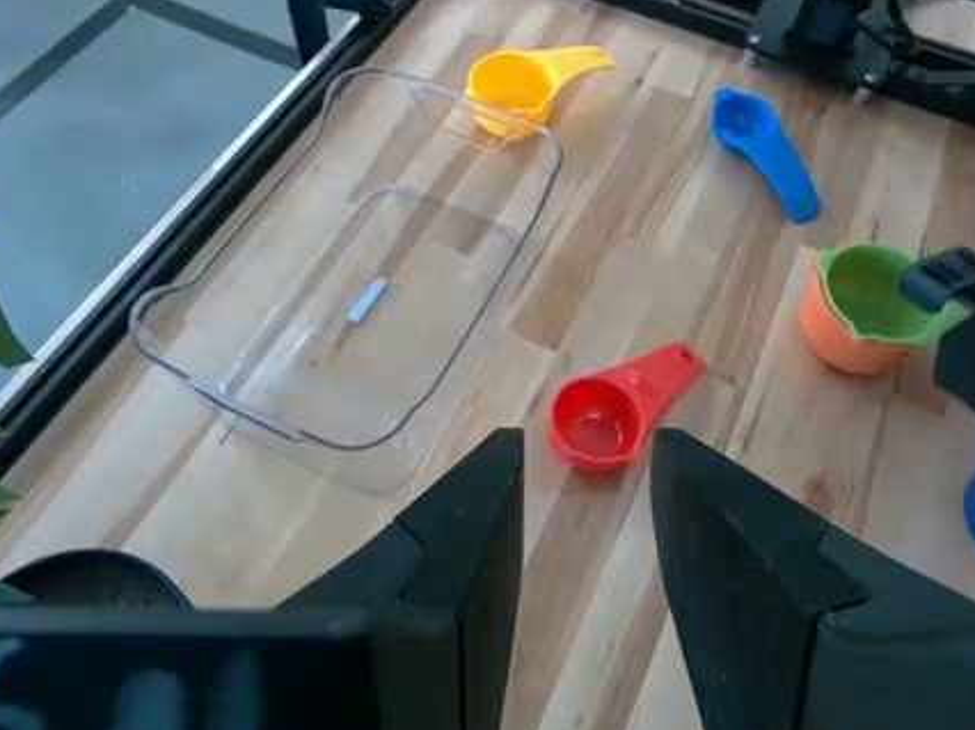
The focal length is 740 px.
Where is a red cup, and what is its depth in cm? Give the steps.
Position in the image: (607, 408)
Endpoints: (614, 369), (642, 447)
Size in the image = √((642 − 614)² + (447 − 369)²) = 83 px
Real size ≈ 5.4 cm
Distance = focal length × real size / size in the image = 740 × 5.4 / 83 = 48.1 cm
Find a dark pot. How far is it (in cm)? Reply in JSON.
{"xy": [83, 577], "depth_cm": 34.8}
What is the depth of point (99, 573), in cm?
34.9
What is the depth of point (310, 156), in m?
0.607
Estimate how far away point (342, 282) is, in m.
0.548
